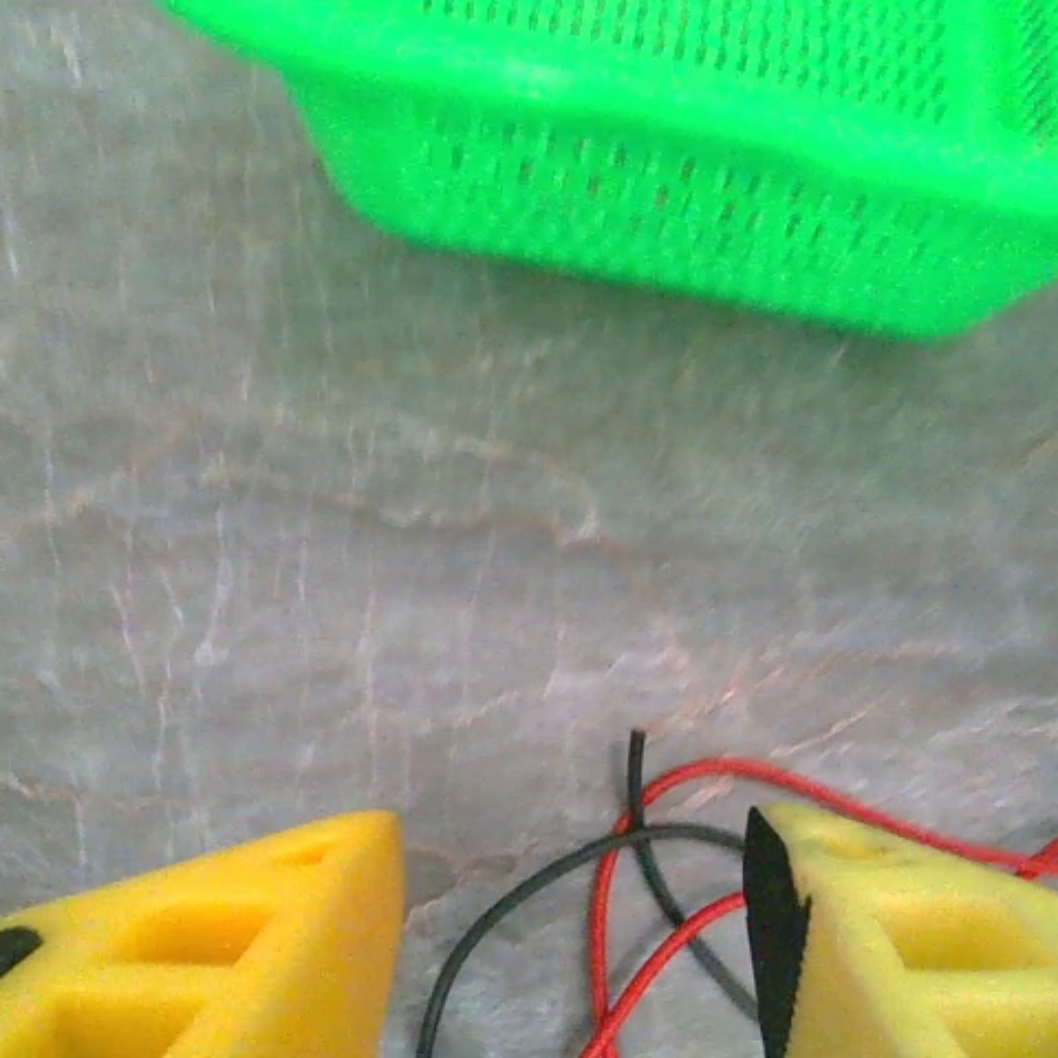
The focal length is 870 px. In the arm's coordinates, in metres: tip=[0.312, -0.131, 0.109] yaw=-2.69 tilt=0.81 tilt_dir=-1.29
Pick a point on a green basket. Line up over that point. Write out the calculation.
Green basket: at (895, 166)
Going straight down, the gripper lands at: (493, 846)
Gap right in the picture ≈ 0.058 m
Gap up in the picture ≈ 0.106 m
Picture right, in the arm's axes = (cos(yaw), sin(yaw)) = (cos(-2.69), sin(-2.69)) = (-0.900, -0.436)
Picture up, in the arm's axes = (-sin(yaw), cos(yaw)) = (0.436, -0.900)
Move = gap right × picture right + gap up × picture up = 0.058 × (-0.900, -0.436) + 0.106 × (0.436, -0.900) = (-0.006, -0.121) m
New position = tip + move = (0.312, -0.131) + (-0.006, -0.121) = (0.306, -0.252) m
Length of the move = √((-0.006)² + (-0.121)²) = 0.121 m
Lined up to begin with (within 0.02 m)? 0.121 ≥ 0.02, so no
